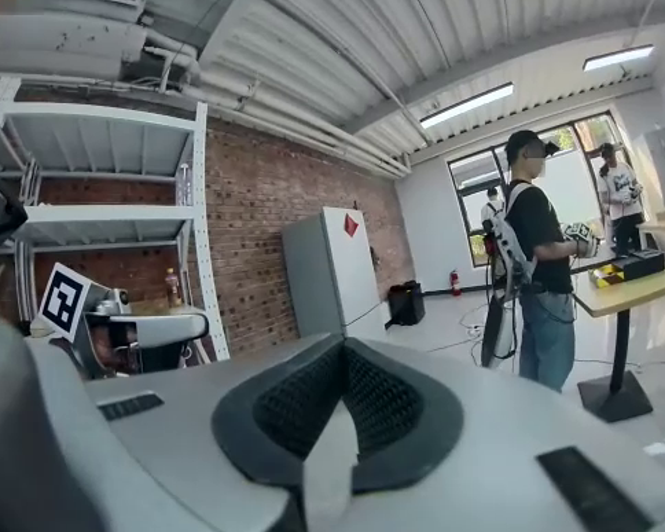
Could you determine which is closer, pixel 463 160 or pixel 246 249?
pixel 246 249

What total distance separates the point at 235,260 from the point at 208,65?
1451 millimetres

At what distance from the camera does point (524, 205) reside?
2.039 ft

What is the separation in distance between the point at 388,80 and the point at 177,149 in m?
2.05

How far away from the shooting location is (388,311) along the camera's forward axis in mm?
2920

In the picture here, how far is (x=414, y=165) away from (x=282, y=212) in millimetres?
3024

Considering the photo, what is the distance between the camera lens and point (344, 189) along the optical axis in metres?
2.54

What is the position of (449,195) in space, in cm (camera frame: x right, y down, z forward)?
(212.0, -122.5, 325.3)

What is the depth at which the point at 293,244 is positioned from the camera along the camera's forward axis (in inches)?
64.25

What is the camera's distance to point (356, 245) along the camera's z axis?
158.3 centimetres

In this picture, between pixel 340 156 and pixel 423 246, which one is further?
pixel 423 246

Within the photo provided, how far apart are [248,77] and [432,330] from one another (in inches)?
128.24

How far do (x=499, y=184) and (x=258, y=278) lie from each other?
13.108 ft

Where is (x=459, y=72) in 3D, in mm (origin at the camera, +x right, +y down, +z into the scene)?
(1266, -1914, 1315)

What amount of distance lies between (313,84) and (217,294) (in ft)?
6.72

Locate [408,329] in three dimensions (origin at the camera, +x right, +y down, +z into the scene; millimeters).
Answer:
(972, 839, 2576)

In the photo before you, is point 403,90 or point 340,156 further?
point 340,156

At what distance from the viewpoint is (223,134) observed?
56.17 inches

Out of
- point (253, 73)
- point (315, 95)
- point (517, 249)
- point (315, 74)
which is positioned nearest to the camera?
point (517, 249)

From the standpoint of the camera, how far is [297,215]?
194.9 centimetres

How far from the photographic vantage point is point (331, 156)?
2.44 m

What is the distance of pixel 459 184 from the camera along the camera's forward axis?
324.5 cm

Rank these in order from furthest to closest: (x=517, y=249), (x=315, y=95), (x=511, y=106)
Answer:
(x=511, y=106), (x=315, y=95), (x=517, y=249)
